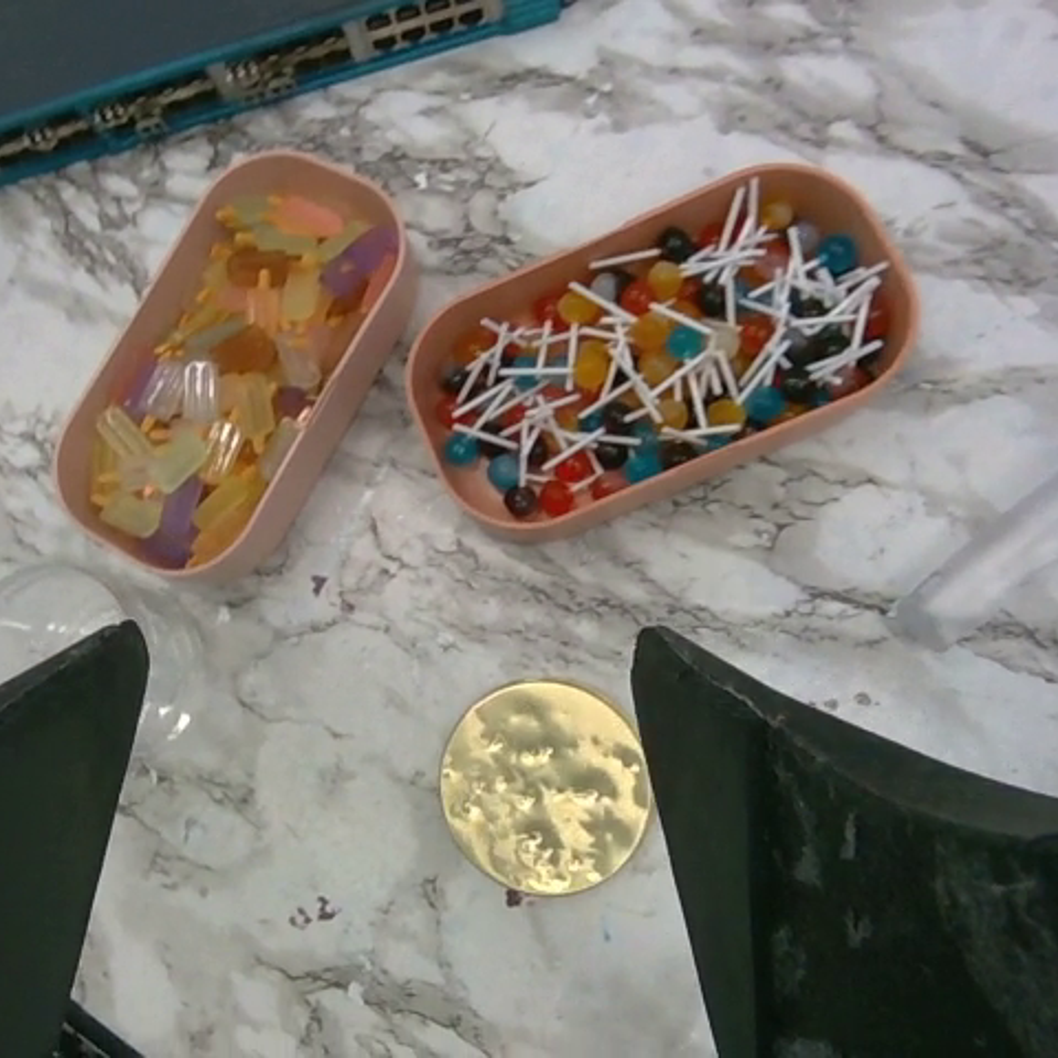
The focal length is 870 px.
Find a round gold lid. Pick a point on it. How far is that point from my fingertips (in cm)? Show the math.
Where the fingertips would meet: pixel (382, 648), depth ≈ 14.9 cm
Round gold lid: pixel (545, 783), depth ≈ 33.9 cm
Ahead = object depth − fingertip depth = 33.9 − 14.9 = 19.0 cm
Right of the fingertips ≈ 5.6 cm
Down from the fingertips ≈ 7.8 cm
Straight-line distance = √(ahead² + right² + down²) = √(19.0² + 5.6² + 7.8²) = 21.3 cm
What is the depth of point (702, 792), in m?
0.114
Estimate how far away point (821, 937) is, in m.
0.080
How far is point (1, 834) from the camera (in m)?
0.099
